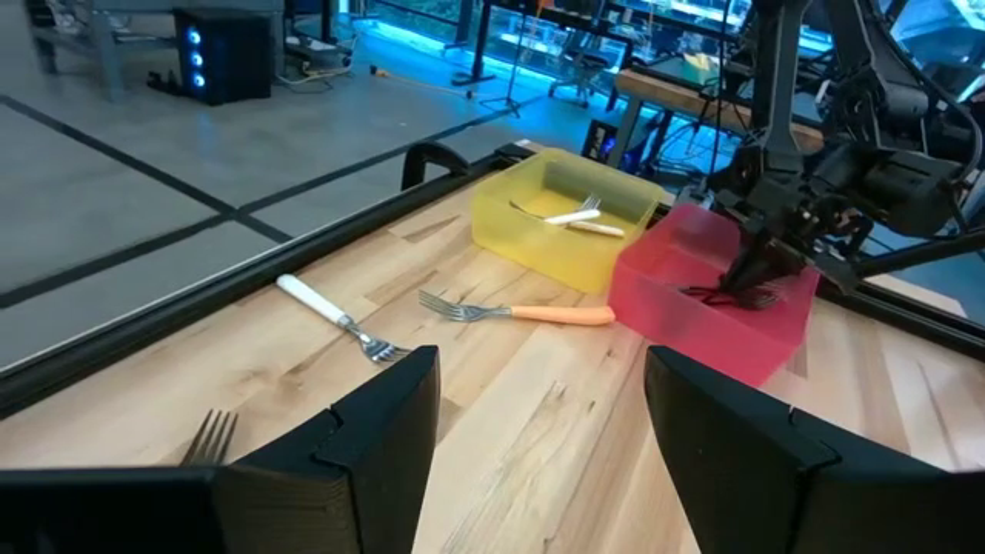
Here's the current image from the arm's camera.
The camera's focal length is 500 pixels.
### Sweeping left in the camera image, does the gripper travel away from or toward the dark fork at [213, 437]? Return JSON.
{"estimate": "toward"}

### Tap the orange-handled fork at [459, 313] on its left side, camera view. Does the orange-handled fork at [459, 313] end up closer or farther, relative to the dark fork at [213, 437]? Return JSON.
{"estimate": "farther"}

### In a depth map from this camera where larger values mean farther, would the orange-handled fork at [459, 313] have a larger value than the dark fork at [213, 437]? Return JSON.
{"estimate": "yes"}

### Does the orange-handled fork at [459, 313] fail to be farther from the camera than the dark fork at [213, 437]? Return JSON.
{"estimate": "no"}

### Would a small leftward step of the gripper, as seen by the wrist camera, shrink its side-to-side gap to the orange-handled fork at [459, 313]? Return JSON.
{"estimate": "yes"}

